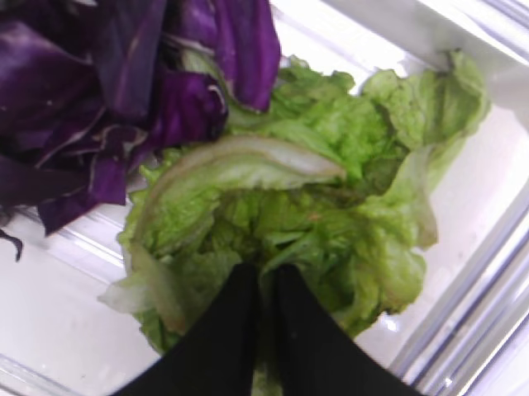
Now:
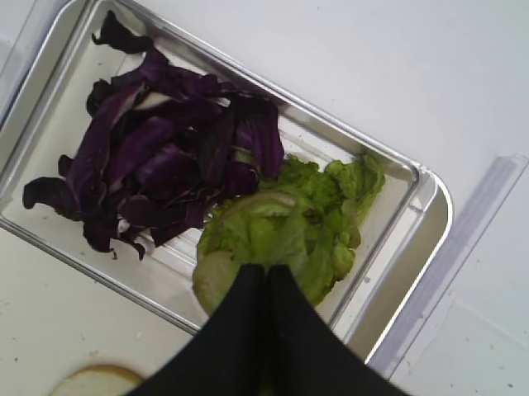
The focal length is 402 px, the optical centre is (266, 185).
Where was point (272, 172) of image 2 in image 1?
[257, 93]
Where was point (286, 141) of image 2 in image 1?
[286, 28]
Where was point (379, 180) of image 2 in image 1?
[484, 108]
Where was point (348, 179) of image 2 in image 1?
[408, 108]
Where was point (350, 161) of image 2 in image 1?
[412, 70]
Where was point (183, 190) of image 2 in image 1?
[72, 132]
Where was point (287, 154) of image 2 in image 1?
[287, 57]
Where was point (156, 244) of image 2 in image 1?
[48, 229]
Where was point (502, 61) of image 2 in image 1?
out of view
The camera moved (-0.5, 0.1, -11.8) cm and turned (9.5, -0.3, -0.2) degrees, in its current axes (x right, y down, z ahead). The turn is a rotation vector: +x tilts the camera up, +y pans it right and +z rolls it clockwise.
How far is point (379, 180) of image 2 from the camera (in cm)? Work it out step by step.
Same point in image 1: (484, 108)
Lens distortion: small
Without the rotation = (484, 108) rotated by (-9.5, 0.3, 0.2) degrees = (483, 176)
Shift in x = 483 - 379 = 104 px
Pixels from centre = 483 - 266 = 217 px
Depth = (focal length * move right - pixels from centre * move ahead) / shift = (402 * (-0.5) - 217 * (-11.8)) / 104 = (-201 - (-2560.6)) / 104 = 2359.6 / 104 = 22.7 cm
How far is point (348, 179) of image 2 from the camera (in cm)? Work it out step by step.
Same point in image 1: (408, 108)
Lens distortion: small
Without the rotation = (408, 108) rotated by (-9.5, 0.3, 0.2) degrees = (408, 176)
Shift in x = 408 - 348 = 60 px
Pixels from centre = 408 - 266 = 142 px
Depth = (focal length * move right - pixels from centre * move ahead) / shift = (402 * (-0.5) - 142 * (-11.8)) / 60 = (-201 - (-1675.6)) / 60 = 1474.6 / 60 = 24.6 cm
